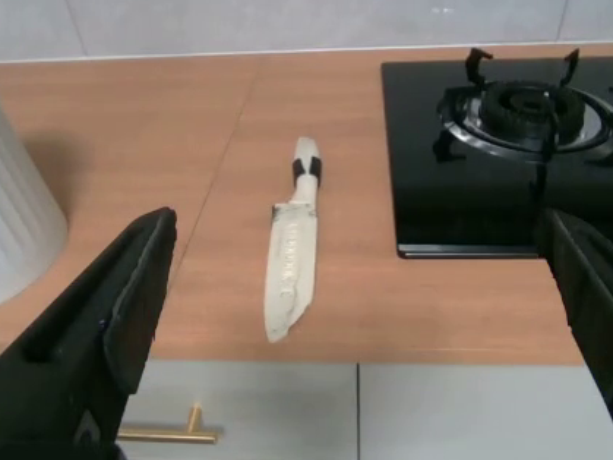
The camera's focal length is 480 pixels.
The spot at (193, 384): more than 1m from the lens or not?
no
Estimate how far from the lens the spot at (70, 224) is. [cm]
48.2cm from the camera.
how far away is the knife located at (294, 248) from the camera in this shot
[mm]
414mm or so.
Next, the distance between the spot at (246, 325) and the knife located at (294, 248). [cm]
About 8.1cm apart.
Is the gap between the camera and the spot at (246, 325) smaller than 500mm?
yes
